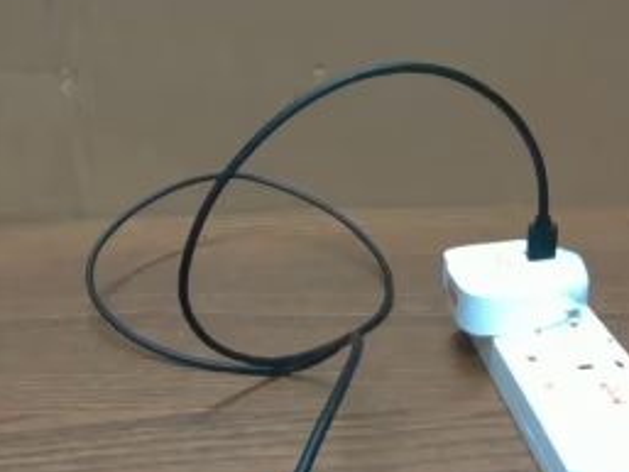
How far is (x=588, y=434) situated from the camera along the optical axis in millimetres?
338

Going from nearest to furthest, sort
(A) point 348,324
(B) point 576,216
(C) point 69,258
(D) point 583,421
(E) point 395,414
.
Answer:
(D) point 583,421 → (E) point 395,414 → (A) point 348,324 → (C) point 69,258 → (B) point 576,216

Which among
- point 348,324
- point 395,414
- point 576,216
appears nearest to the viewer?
point 395,414

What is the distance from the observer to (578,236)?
567mm

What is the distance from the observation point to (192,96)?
1.938 feet

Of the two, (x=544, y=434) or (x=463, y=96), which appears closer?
(x=544, y=434)

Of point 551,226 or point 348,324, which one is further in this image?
point 348,324

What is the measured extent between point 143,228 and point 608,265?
12.99 inches

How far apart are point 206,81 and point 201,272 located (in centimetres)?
14.8

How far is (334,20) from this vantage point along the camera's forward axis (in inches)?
22.35

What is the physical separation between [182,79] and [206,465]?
1.043 ft

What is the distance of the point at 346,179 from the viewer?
0.622 meters

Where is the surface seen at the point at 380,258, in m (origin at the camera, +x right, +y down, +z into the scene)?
(0.043, 0.015, 0.538)

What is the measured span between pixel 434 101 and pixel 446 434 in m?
0.290

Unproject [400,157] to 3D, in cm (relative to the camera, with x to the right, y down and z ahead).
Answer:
(6.4, -6.0, 61.4)

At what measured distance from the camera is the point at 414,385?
16.38 inches

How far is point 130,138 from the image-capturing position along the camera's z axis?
1.981ft

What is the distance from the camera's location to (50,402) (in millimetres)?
410

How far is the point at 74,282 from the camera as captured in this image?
52.9cm

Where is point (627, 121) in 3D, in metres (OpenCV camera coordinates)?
(0.228, -0.084, 0.603)

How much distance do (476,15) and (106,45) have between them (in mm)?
265

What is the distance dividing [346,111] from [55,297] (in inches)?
9.86

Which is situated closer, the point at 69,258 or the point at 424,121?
the point at 69,258
